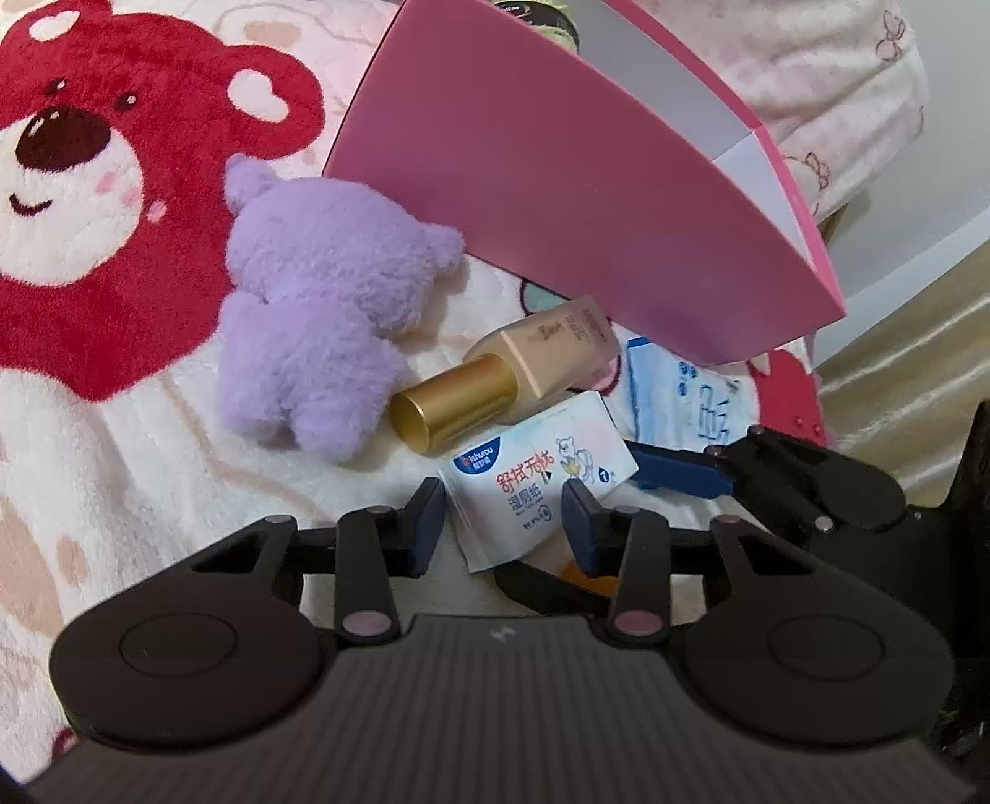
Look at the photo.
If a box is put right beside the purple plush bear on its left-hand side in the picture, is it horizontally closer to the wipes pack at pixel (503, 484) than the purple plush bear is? No
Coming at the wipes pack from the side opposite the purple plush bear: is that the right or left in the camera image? Right
